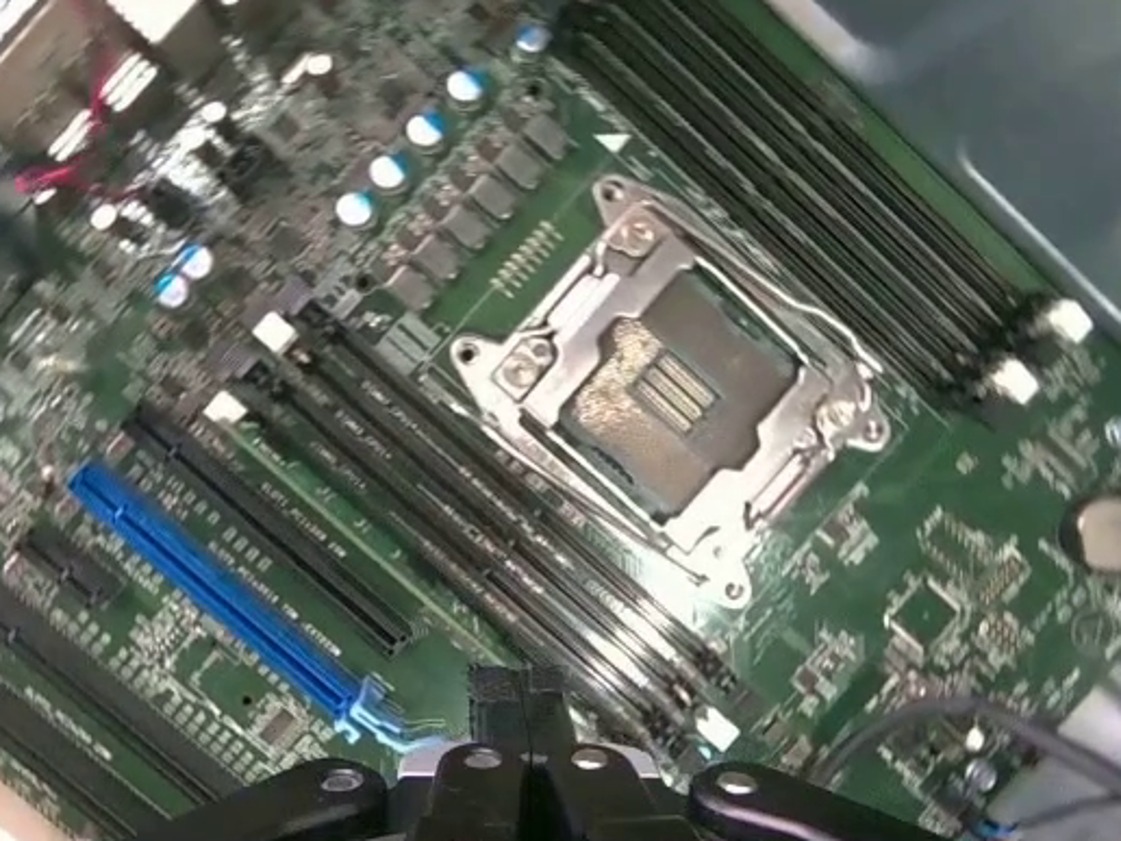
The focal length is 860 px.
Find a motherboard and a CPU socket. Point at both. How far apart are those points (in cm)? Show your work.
Motherboard: pixel (487, 307), depth ≈ 22.3 cm
CPU socket: pixel (674, 387), depth ≈ 22.4 cm
Gap in the image plane ≈ 5.3 cm
Depth gap = 22.4 - 22.3 = 0.1 cm
Total distance = sqrt(gap in the image plane^2 + depth gap^2) = sqrt(5.3^2 + 0.1^2) = 5.3 cm
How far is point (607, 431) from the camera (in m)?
0.223
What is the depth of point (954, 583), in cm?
23.2
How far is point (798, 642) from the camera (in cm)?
23.1
